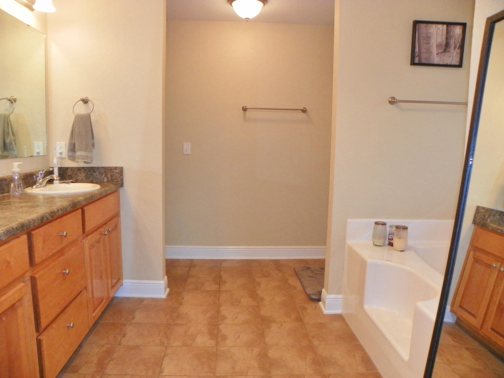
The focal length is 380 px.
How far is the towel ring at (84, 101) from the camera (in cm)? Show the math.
Opposite edges: (72, 107), (93, 107)
Real size ≈ 15.4 cm
Apparent size = 93 − 72 = 21 px
Depth = focal length × real size / apparent size = 380 × 15.4 / 21 = 278.7 cm
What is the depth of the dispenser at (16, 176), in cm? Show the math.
Opposite edges: (16, 162), (16, 195)
Real size ≈ 18.7 cm
Apparent size = 195 − 162 = 33 px
Depth = focal length × real size / apparent size = 380 × 18.7 / 33 = 215.3 cm
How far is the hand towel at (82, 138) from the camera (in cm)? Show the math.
Opposite edges: (84, 113), (79, 161)
Real size ≈ 35.1 cm
Apparent size = √((84 − 79)² + (161 − 113)²) = 48 px
Depth = focal length × real size / apparent size = 380 × 35.1 / 48 = 277.9 cm
